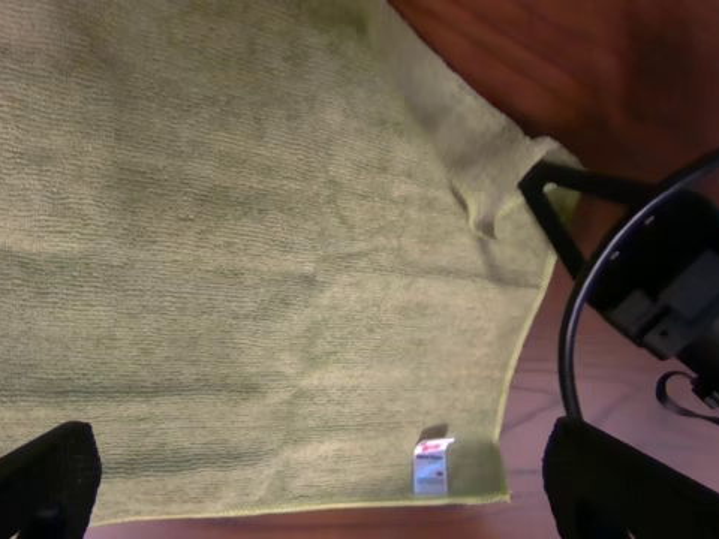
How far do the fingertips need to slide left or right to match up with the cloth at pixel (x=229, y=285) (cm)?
3.8 centimeters to the left
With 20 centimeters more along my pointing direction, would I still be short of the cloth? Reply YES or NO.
NO
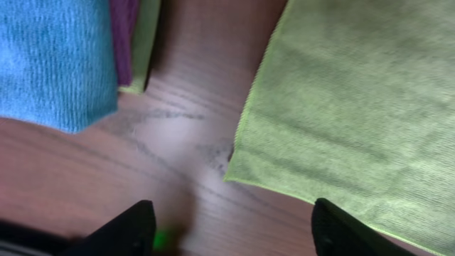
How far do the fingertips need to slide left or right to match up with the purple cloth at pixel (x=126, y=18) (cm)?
6.5 centimeters to the left
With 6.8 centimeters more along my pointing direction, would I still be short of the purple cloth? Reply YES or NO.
YES
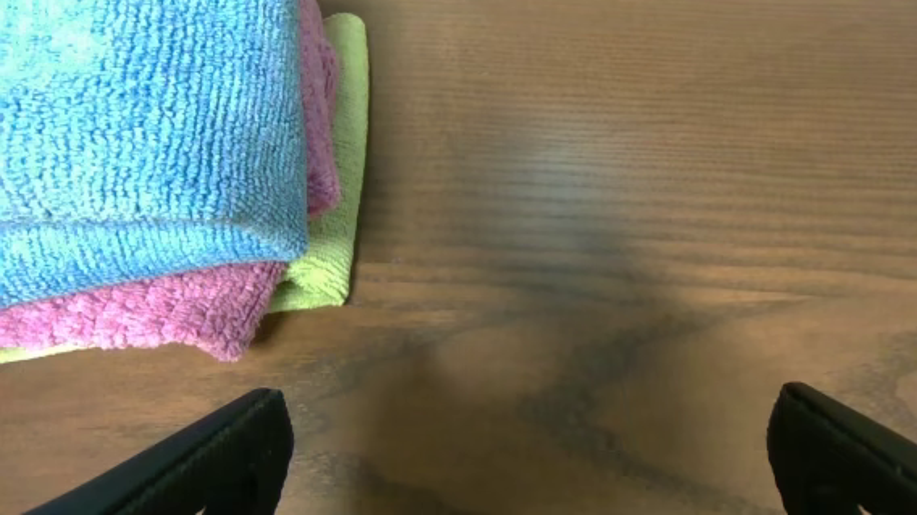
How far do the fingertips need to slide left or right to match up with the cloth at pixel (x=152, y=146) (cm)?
7.3 centimeters to the left
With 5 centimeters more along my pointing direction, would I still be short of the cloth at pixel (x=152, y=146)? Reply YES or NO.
NO
